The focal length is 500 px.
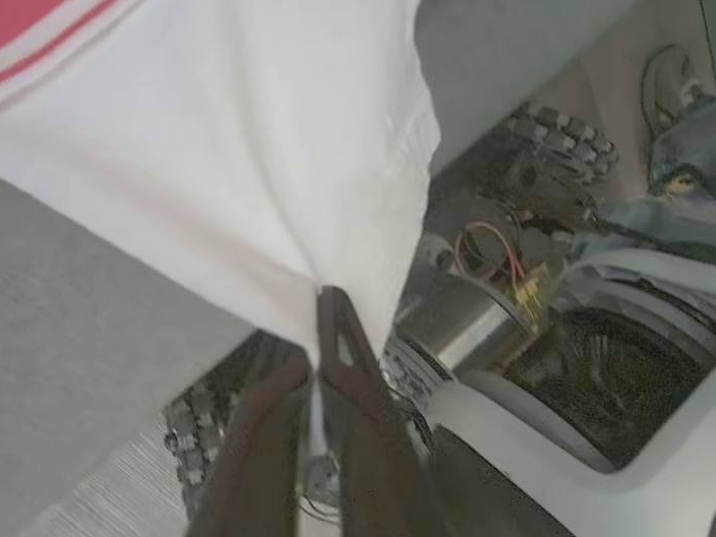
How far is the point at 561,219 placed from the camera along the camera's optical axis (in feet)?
2.15

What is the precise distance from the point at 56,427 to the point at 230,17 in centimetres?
21.7

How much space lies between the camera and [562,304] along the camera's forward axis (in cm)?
41.0

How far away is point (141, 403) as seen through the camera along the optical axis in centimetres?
26.0

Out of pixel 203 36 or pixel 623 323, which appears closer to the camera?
pixel 203 36

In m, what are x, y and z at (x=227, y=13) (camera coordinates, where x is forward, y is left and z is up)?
(0.134, 0.037, 0.072)

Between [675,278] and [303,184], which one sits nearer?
[303,184]

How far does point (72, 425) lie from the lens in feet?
0.79

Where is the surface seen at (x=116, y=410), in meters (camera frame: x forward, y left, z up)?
(0.253, 0.128, -0.075)

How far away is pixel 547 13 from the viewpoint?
0.31 meters

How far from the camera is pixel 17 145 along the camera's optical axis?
0.442 ft

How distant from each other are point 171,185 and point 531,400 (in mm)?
274

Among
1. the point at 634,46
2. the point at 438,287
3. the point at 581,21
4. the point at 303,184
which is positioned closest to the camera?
the point at 303,184

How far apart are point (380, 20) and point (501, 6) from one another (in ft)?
0.60

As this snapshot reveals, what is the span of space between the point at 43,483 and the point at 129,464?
0.39 metres

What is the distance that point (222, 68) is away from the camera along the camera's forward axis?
5.14 inches

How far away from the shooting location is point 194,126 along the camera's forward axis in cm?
12.8

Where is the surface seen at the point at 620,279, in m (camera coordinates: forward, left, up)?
(0.384, -0.194, -0.008)

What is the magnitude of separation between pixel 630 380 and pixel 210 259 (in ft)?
1.14

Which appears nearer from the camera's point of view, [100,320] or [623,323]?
[100,320]

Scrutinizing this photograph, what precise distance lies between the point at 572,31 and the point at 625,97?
63.5cm

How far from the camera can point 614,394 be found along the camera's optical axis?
368mm

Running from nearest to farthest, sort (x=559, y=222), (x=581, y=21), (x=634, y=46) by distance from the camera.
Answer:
(x=581, y=21) → (x=559, y=222) → (x=634, y=46)
